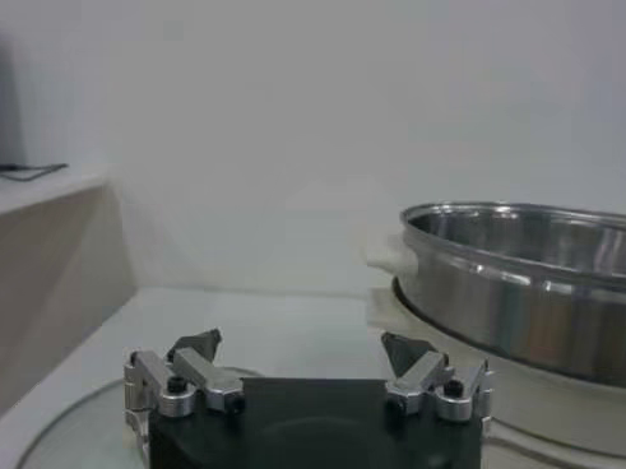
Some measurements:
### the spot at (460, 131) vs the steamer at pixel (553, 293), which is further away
the spot at (460, 131)

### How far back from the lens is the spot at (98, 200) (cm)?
~75.3 cm

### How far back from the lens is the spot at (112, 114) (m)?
~0.721 m

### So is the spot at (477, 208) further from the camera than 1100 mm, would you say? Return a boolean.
false

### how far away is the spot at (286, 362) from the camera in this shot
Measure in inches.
~21.9 in

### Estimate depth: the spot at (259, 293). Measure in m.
~0.763 m

